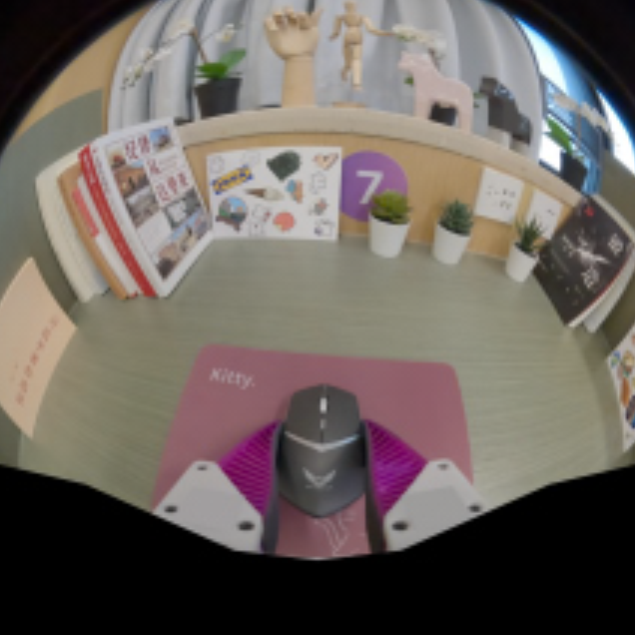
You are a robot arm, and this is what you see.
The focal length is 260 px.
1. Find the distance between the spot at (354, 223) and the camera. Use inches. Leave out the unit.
15.9
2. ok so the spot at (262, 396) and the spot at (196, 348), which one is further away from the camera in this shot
spot at (196, 348)
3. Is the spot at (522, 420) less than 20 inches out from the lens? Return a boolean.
true
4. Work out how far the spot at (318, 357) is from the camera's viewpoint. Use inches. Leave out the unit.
9.8
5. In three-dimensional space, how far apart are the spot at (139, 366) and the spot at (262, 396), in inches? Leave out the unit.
6.0
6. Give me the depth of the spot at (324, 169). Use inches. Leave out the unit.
13.4
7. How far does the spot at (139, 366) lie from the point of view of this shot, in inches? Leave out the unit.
9.4
